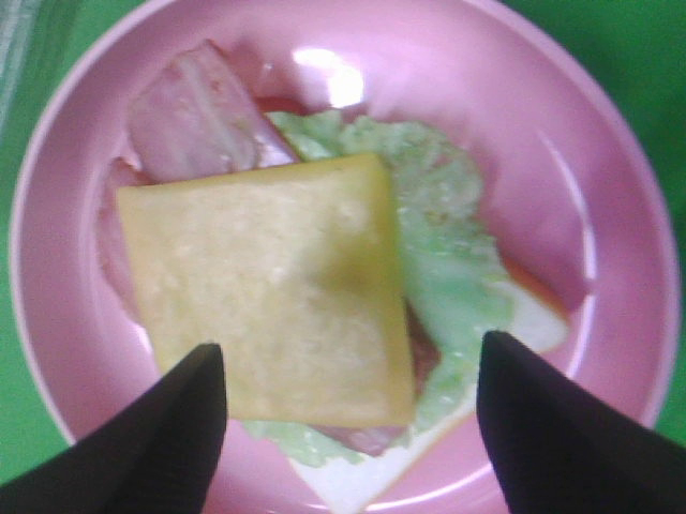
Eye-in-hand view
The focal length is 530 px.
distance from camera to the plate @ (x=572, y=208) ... 158 mm.
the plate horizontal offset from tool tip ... 68 mm to the right.
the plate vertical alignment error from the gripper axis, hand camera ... 24 mm up.
